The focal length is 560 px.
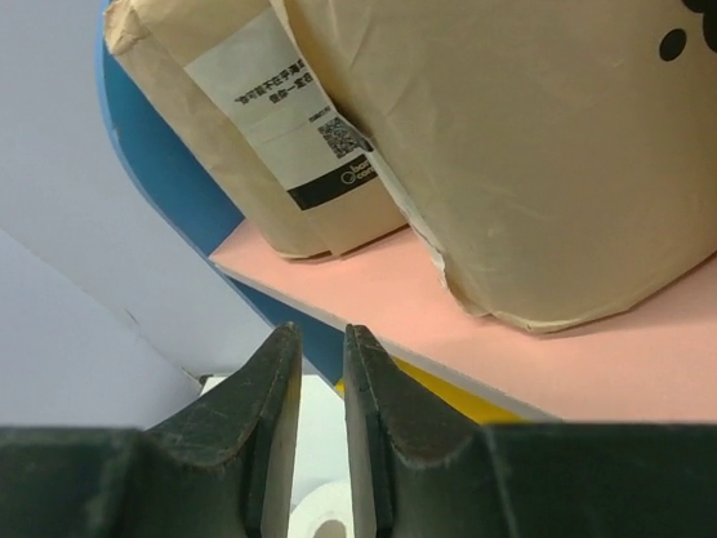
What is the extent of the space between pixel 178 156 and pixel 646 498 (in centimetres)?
27.5

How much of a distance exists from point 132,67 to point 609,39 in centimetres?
15.4

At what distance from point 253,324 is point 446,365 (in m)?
0.60

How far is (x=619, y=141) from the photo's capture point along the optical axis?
12.2cm

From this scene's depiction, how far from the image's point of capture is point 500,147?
0.12 metres

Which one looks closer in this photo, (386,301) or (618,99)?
(618,99)

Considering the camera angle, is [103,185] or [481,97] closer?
[481,97]

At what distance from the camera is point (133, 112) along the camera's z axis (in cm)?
25.8

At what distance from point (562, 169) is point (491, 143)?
0.02 metres

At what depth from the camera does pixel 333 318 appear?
21.5cm

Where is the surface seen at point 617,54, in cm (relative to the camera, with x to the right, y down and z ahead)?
(5.0, -4.1, 11.0)

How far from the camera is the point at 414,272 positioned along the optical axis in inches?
8.03

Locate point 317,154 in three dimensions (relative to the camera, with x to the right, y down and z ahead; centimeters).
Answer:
(-1.5, -4.1, 19.8)

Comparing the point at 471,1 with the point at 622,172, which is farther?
the point at 622,172

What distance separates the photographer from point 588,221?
134 mm

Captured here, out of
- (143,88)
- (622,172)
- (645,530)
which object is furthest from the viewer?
(143,88)

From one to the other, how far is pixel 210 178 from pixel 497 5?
21.3cm

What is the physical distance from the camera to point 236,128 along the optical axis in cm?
19.7

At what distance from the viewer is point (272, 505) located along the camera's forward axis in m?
0.09

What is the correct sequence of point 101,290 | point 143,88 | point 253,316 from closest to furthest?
point 143,88
point 253,316
point 101,290

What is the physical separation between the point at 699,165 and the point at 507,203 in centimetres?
4.5

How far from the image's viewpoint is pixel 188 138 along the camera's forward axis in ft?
0.69

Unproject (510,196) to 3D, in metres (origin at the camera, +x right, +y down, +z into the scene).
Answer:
(0.035, -0.017, 0.131)
